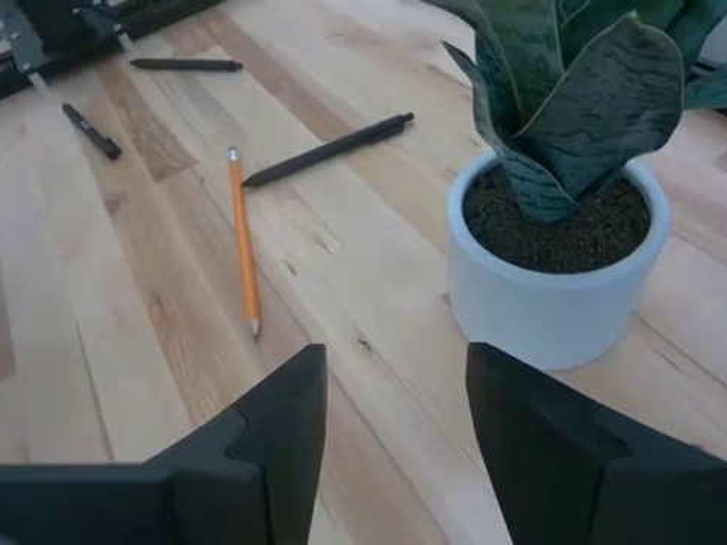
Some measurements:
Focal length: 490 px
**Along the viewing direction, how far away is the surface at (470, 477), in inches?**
9.0 in.

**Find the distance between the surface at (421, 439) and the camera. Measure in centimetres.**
24.4 cm.

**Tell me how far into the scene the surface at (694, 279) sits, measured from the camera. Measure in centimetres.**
27.6 cm.

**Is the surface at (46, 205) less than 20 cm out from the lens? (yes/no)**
No.

